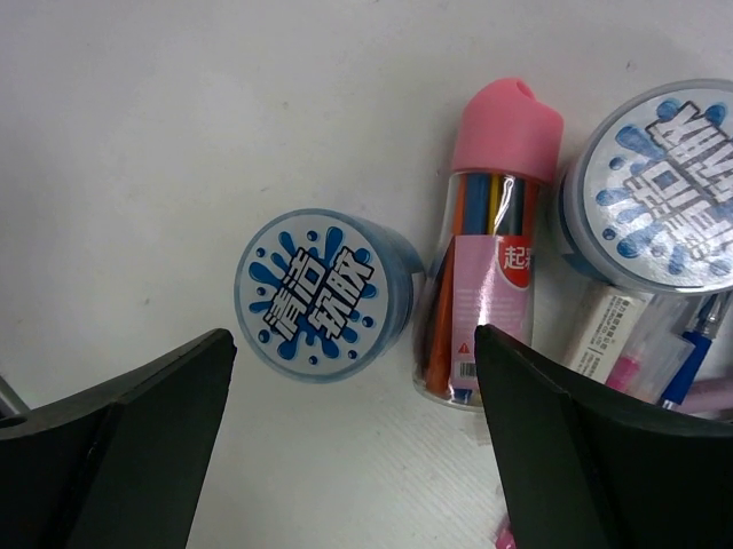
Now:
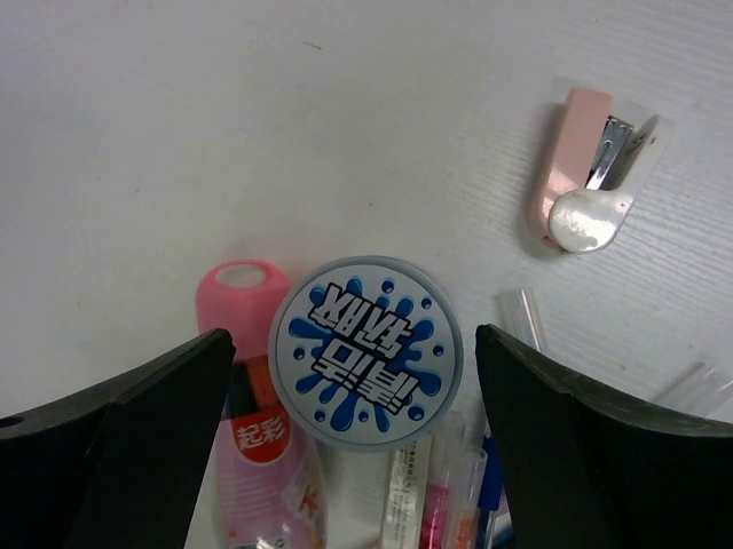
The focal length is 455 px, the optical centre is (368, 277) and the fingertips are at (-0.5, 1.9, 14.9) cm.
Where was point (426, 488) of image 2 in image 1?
[620, 355]
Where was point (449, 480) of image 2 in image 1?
[643, 356]
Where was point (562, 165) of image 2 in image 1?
out of view
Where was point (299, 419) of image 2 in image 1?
[584, 233]
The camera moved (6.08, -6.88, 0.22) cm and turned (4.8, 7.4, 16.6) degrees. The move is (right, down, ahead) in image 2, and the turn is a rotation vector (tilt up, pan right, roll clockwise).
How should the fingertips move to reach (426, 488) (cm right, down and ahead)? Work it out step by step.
In image 1: (620, 355)
Lens distortion: small
Corrected for the turn = (620, 355) rotated by (-4.8, -7.4, -16.6) degrees = (567, 324)
Parallax in y = 324 - 488 = -164 px
Pixels from centre = 324 - 277 = 47 px
Depth = (focal length × move down - pixels from centre × move ahead) / parallax = (455 × (-6.88) - 47 × 0.22) / (-164) = (-3130.4 - 10.34) / (-164) = -3140.74 / (-164) = 19.2 cm
Right of the camera ≈ 2.5 cm
Down from the camera ≈ 9.0 cm
Offset = (right, down, depth) - fingertips = (2.5, 9.0, 19.2) - (-0.5, 1.9, 14.9) = (3.0, 7.1, 4.3) cm
Would closing now pinch that exact spot? no
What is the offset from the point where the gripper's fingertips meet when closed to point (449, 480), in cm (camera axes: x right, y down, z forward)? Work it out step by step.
In image 1: (643, 356)
Lens distortion: small
Corrected for the turn = (643, 356) rotated by (-4.8, -7.4, -16.6) degrees = (587, 319)
Parallax in y = 319 - 480 = -161 px
Pixels from centre = 319 - 277 = 42 px
Depth = (focal length × move down - pixels from centre × move ahead) / parallax = (455 × (-6.88) - 42 × 0.22) / (-161) = (-3130.4 - 9.24) / (-161) = -3139.64 / (-161) = 19.5 cm
Right of the camera = (x - centre x) × depth / focal length = (449 - 368) × 19.5 / 455 = 3.5 cm
Down from the camera = (y - centre y) × depth / focal length = (480 - 277) × 19.5 / 455 = 8.7 cm
Offset = (right, down, depth) - fingertips = (3.5, 8.7, 19.5) - (-0.5, 1.9, 14.9) = (4.0, 6.8, 4.6) cm
Would closing now pinch that exact spot? no
